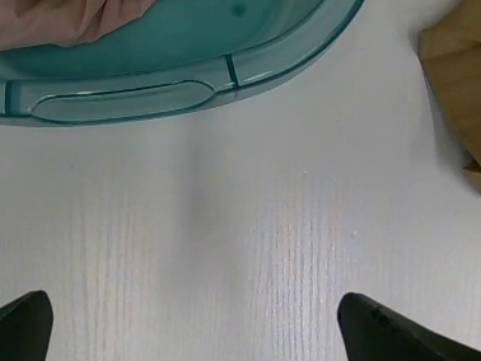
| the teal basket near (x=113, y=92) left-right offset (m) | left 0.040 |
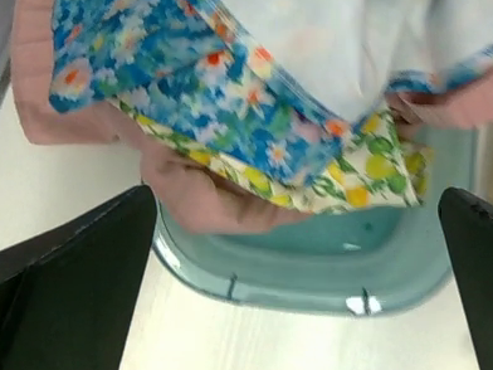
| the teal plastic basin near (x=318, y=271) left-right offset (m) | right 0.011 |
